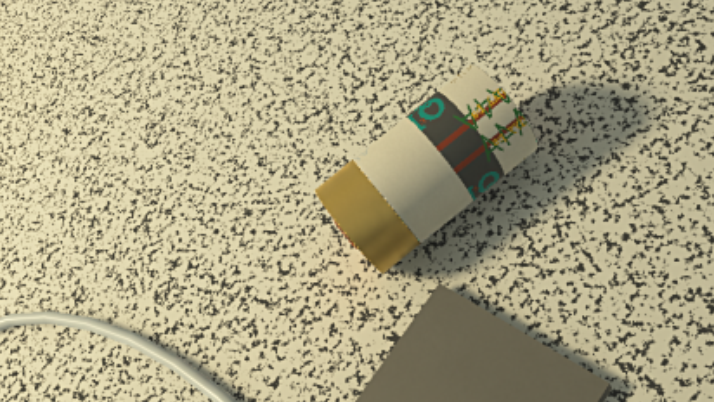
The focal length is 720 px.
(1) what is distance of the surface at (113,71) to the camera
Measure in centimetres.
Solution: Close to 35.3 cm.
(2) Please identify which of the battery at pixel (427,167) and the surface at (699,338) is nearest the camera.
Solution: Pretty sure it's the surface at (699,338).
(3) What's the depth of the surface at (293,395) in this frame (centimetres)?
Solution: 22.1 cm or so.
